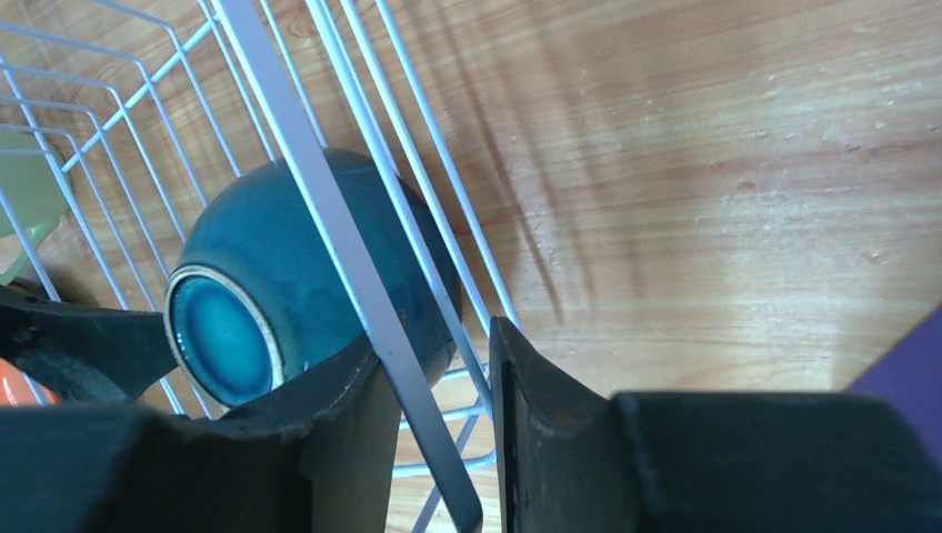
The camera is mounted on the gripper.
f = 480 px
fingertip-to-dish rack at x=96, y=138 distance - 0.29 metres
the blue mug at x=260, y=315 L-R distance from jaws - 0.06 metres to the left
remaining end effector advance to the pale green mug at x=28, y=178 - 0.17 metres
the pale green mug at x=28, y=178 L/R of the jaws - left
